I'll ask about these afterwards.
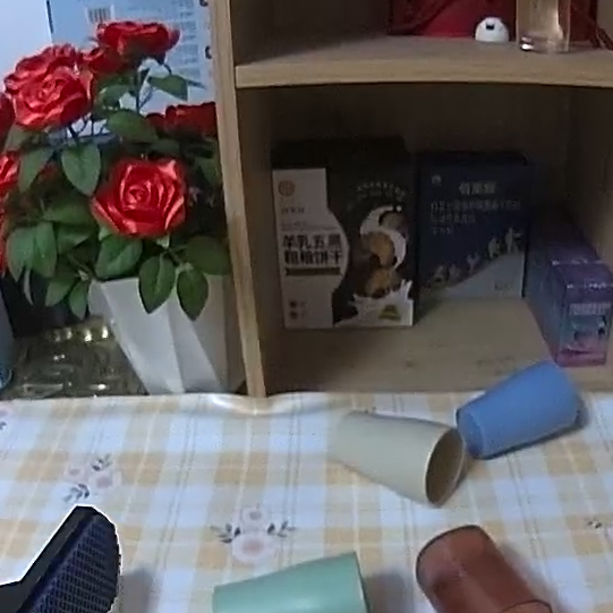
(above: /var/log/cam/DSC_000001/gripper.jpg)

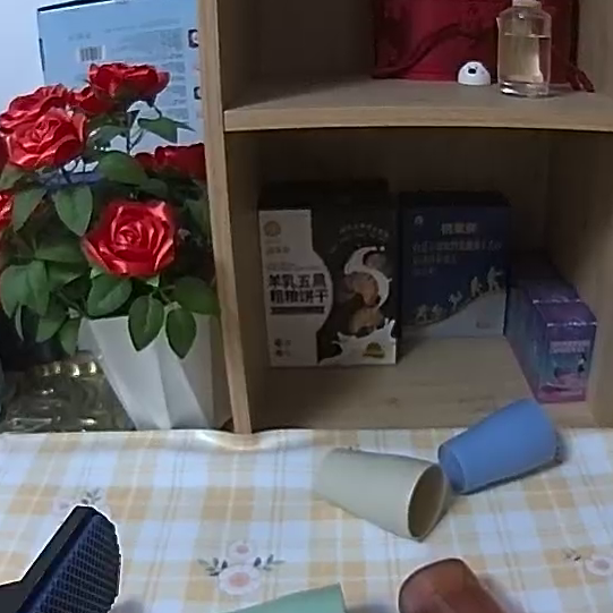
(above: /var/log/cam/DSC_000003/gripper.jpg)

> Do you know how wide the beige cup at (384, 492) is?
approximately 6.6 cm
